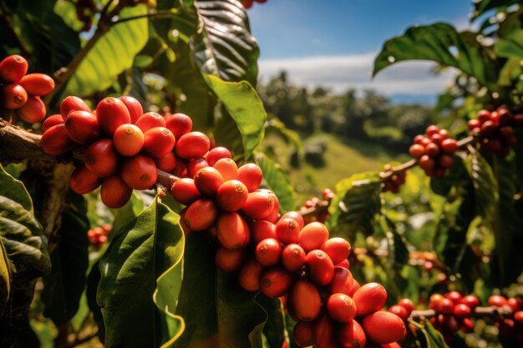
how far is it the cluster of coffee cherries @ (116,144) to the red coffee cherry @ (383,327)
Measure in cm.

11.1 centimetres

teleop here, will the cluster of coffee cherries @ (116,144) fit between the pads at 10 centimetres open? Write 1 for yes and 0 for no.

1

How wide does the ripe red berry @ (305,300) measure in cm?

1.4 centimetres

So how far away from us is the ripe red berry @ (305,300) in this picture in cm?

13.5 centimetres

Edge to edge, how wide is the red coffee cherry @ (383,327) in cm?

1.1 centimetres

